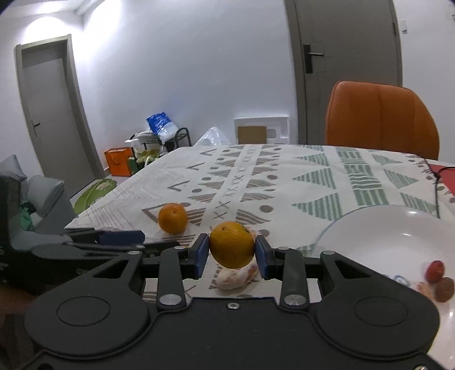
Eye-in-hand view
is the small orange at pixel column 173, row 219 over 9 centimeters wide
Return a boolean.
false
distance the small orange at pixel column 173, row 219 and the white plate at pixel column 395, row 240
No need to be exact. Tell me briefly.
Roughly 28 centimeters in a straight line.
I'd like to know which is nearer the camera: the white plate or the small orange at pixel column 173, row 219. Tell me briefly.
The nearer one is the white plate.
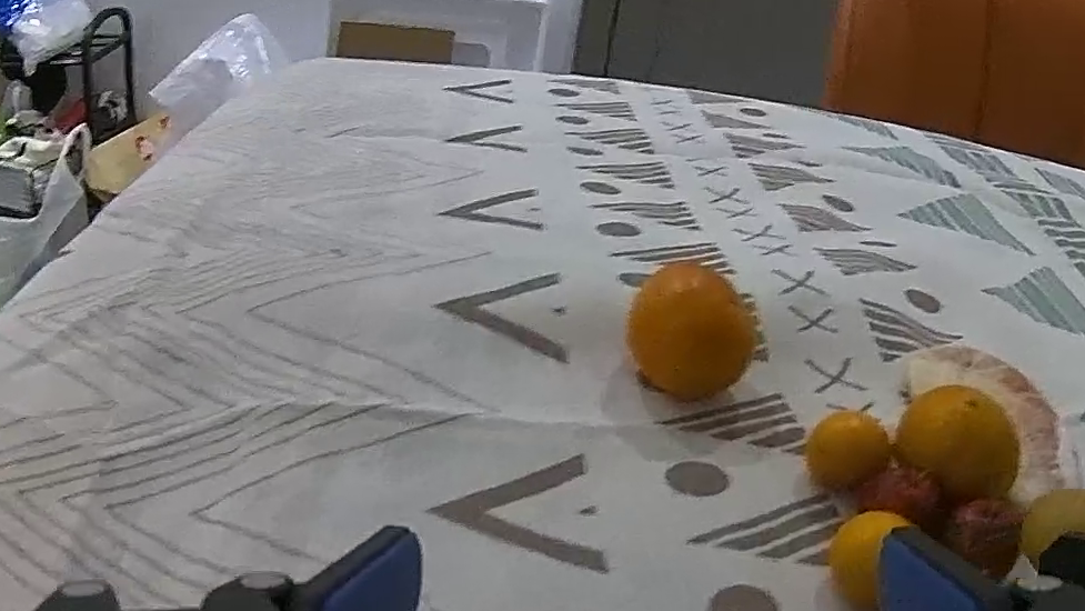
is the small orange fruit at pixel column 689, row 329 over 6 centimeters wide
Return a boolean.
false
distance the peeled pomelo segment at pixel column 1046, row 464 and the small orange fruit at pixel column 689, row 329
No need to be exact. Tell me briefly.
Roughly 12 centimeters in a straight line.
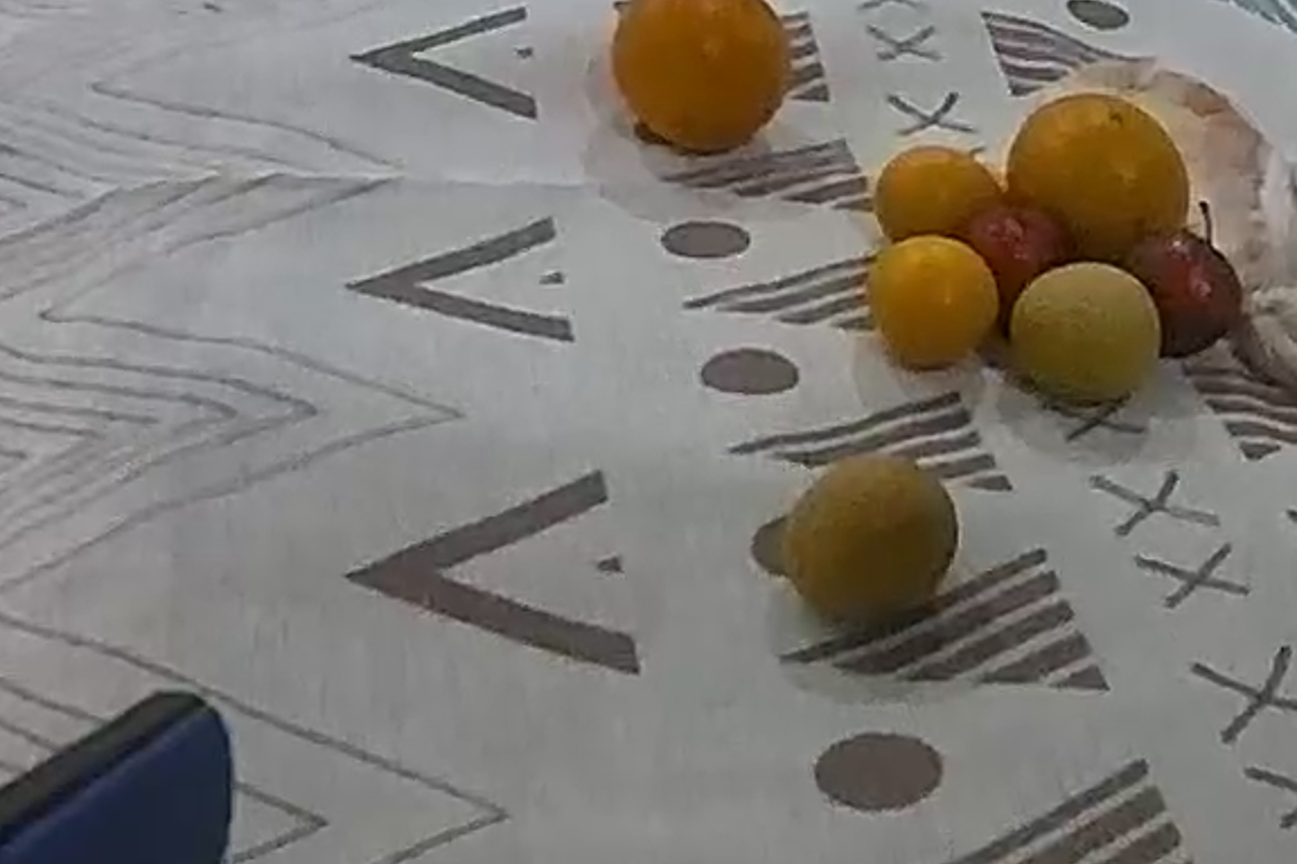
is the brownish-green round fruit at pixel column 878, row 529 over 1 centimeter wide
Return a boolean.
true
